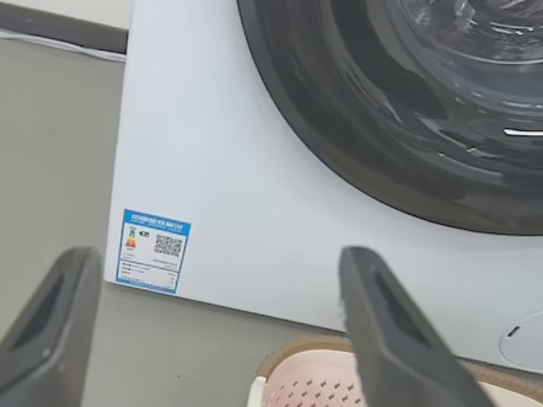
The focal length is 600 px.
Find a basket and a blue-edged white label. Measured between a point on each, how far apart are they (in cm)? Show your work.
Basket: at (305, 389), depth: about 51.3 cm
Blue-edged white label: at (151, 251), depth: about 60.8 cm
Difference across the image: about 17.9 cm
Depth difference = 60.8 - 51.3 = 9.5 cm
Distance = sqrt(difference across the image^2 + depth difference^2) = sqrt(17.9^2 + 9.5^2) = 20.3 cm
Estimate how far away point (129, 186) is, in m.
0.554
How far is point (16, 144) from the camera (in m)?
0.841
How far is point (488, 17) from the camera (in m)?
0.446
